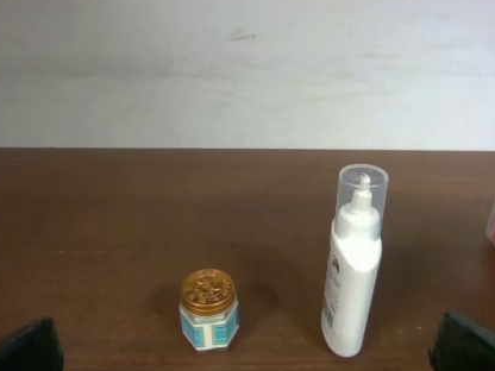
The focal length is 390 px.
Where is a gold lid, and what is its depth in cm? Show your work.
Location: (208, 295)
Endpoints: (182, 292), (235, 292)
Apparent size = 235 - 182 = 53 px
True size ≈ 3.8 cm
Depth = focal length × true size / apparent size = 390 × 3.8 / 53 = 28.0 cm
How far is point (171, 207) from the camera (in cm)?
47.8
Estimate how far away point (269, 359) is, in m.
0.285
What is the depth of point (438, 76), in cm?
56.5
